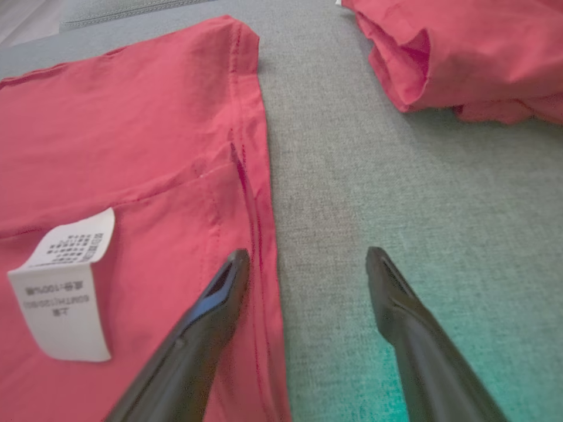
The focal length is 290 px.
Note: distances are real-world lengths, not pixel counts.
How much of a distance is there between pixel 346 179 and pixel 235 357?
85mm

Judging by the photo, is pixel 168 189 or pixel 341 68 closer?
pixel 168 189

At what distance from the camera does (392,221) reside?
0.378 feet

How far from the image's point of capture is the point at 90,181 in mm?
143

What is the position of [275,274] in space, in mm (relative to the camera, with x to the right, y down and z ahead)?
(-2, 23, 104)

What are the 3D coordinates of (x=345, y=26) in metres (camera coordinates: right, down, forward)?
(0.046, -0.132, 0.212)

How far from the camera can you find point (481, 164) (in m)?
0.12

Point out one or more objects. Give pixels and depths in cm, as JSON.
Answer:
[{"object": "hem", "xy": [255, 176], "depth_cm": 12.7}]

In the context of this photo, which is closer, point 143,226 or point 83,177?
point 143,226

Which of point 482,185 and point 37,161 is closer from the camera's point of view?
point 482,185

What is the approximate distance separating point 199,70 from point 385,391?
0.17 metres

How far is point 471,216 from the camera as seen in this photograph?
0.368 ft

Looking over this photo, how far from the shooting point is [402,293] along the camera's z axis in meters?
0.08

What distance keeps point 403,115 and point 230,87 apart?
0.09m

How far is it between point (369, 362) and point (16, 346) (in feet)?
0.41

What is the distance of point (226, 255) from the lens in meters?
0.11

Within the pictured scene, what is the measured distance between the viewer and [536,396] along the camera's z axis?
0.251 ft

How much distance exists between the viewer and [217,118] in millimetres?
149
